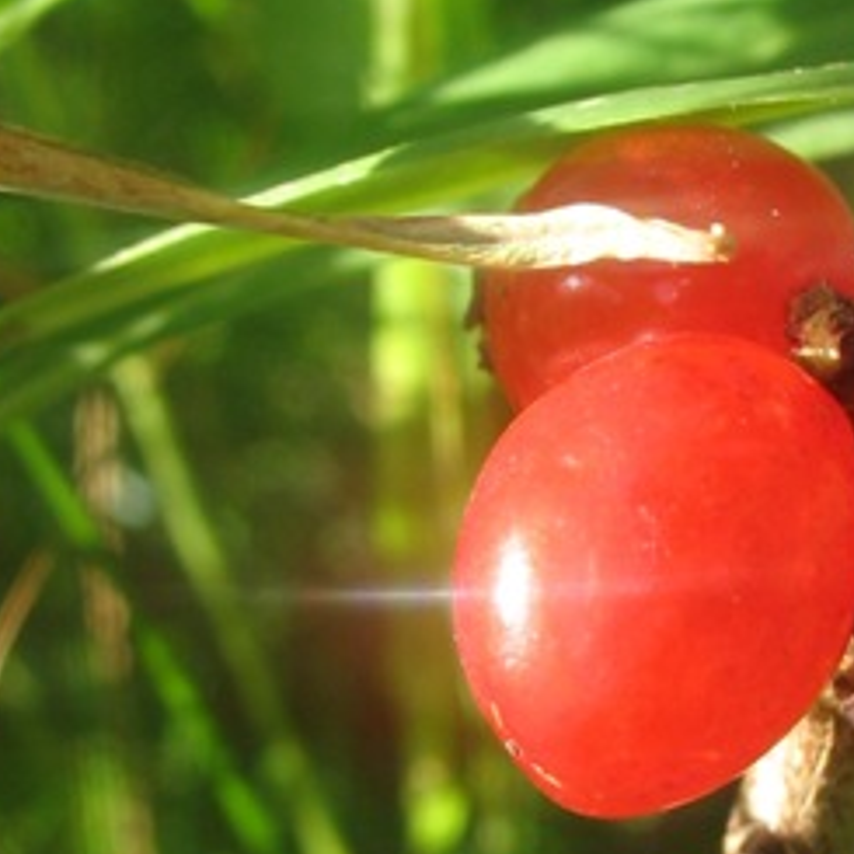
* **depth reading for the pair of red berries (cm):** 7.0
